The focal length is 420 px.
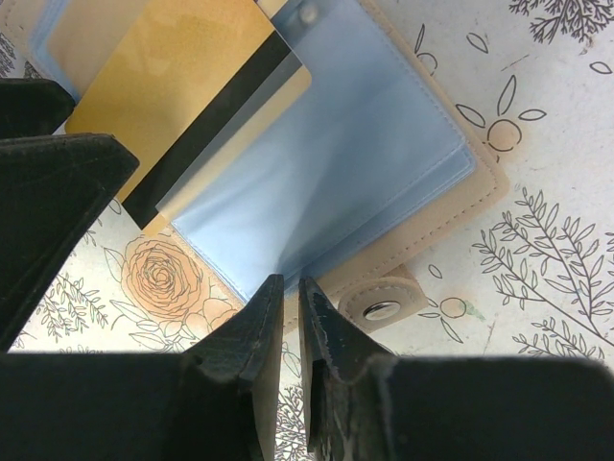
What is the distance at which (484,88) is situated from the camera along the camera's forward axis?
12.3 centimetres

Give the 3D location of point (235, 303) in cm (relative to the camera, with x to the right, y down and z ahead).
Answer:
(-2.9, 2.9, 16.5)

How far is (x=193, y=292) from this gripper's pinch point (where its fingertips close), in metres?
0.045

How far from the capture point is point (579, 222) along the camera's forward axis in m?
0.128

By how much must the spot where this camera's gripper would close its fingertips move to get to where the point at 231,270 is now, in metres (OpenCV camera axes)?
(-0.022, -0.005, 0.004)

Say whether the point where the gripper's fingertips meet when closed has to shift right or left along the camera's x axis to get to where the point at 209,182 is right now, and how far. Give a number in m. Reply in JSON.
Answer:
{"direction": "left", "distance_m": 0.027}

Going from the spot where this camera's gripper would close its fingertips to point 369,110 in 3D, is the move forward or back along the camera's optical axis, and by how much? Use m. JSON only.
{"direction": "back", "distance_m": 0.028}

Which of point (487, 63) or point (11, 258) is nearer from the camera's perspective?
point (11, 258)

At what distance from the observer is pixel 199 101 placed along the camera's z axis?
0.131m

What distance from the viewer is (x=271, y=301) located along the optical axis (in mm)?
116

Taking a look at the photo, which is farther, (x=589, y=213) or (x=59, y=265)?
(x=589, y=213)

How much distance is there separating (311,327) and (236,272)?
58 millimetres

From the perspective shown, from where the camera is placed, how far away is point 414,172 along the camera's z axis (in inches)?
4.91

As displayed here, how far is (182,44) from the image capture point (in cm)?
12.6

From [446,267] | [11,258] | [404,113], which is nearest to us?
[11,258]

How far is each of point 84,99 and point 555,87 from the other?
0.491 feet

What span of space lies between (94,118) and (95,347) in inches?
4.24

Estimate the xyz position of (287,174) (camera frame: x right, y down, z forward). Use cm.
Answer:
(-0.7, -1.8, 13.4)

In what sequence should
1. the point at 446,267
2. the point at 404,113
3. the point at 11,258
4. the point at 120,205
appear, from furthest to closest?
the point at 120,205, the point at 446,267, the point at 404,113, the point at 11,258

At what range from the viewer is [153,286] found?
17.1cm

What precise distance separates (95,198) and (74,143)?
1.5 centimetres

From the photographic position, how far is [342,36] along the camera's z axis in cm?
11.6

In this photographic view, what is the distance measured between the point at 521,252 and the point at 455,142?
44mm

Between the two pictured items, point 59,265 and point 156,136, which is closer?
point 59,265

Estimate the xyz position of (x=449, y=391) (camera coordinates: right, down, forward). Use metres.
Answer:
(0.011, 0.012, 0.032)

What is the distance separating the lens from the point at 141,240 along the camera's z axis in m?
0.166
